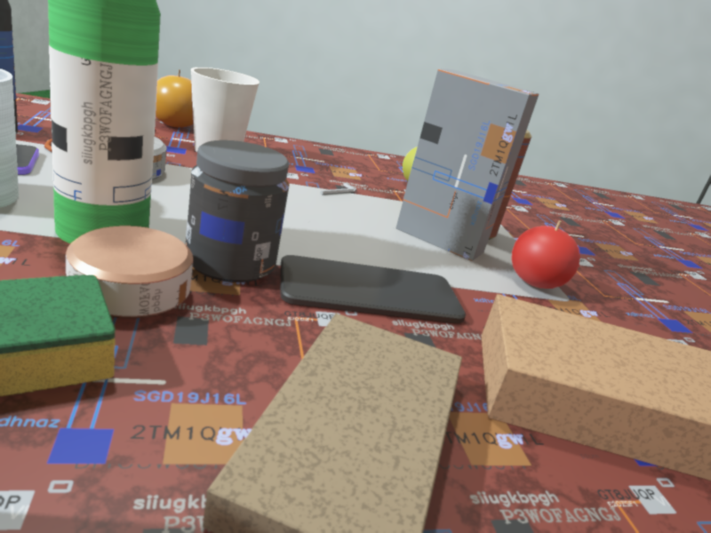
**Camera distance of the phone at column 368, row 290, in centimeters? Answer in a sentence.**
The depth at the phone at column 368, row 290 is 47.7 cm.

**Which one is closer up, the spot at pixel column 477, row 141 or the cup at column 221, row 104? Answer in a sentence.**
Between the spot at pixel column 477, row 141 and the cup at column 221, row 104, the lens is nearest to the spot at pixel column 477, row 141.

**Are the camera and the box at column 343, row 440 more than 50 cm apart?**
no

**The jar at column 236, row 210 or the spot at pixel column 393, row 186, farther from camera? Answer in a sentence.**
Of the two, the jar at column 236, row 210 and the spot at pixel column 393, row 186, the farther is the spot at pixel column 393, row 186.

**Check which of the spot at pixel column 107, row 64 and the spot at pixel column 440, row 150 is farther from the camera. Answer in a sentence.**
Of the spot at pixel column 107, row 64 and the spot at pixel column 440, row 150, the one sitting further away is the spot at pixel column 440, row 150.

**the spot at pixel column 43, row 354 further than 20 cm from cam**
yes

